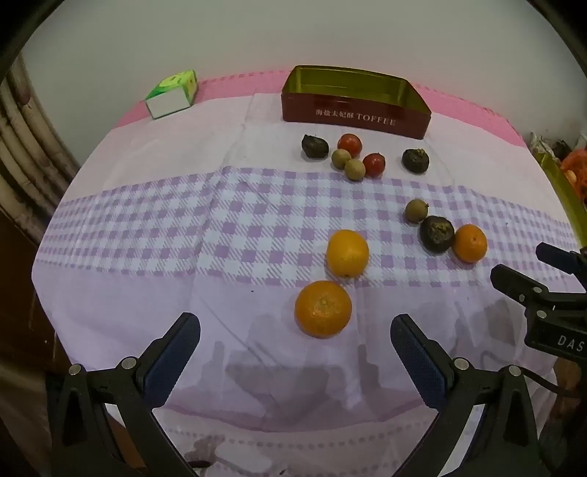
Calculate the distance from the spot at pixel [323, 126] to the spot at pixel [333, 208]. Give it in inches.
6.4
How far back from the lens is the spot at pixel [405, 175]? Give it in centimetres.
24.7
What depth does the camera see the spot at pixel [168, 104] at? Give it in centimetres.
34.7
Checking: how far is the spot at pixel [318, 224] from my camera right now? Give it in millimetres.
214
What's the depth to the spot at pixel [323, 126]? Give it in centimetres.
30.0
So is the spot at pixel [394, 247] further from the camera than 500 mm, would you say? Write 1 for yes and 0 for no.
0
